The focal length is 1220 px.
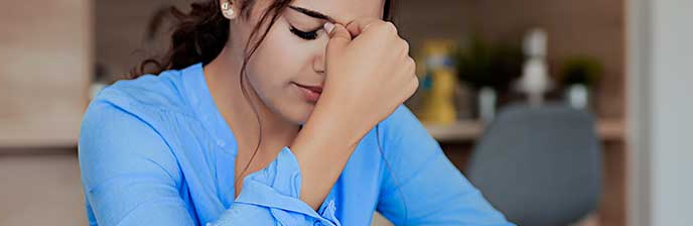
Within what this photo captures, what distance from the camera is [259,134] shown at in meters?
1.34

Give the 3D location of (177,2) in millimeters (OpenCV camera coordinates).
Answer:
(-597, -394, 4445)

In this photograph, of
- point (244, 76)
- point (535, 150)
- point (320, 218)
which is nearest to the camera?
point (320, 218)

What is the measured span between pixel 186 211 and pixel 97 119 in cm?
13

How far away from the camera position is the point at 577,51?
364cm

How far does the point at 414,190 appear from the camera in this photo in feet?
4.60

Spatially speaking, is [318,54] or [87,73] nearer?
[318,54]

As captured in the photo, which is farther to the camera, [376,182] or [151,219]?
[376,182]

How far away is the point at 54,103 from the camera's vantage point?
9.97ft

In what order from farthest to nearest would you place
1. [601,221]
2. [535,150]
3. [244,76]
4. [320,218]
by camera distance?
1. [601,221]
2. [535,150]
3. [244,76]
4. [320,218]

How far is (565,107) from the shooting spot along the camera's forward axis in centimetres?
301

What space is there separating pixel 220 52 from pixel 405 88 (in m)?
0.33

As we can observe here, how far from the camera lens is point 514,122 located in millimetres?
2925

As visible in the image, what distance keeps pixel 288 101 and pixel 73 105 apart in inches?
75.0

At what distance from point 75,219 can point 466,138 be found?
1082 mm

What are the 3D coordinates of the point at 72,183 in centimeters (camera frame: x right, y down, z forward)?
(-64, 16, 296)

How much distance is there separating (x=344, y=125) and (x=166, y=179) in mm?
175

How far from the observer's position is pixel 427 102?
355 cm

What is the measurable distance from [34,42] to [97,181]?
1956 mm

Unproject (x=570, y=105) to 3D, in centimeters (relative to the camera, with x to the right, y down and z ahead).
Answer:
(62, -2, 337)

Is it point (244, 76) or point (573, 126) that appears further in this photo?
point (573, 126)

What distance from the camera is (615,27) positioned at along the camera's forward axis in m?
3.43

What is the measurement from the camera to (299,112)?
1.25 meters
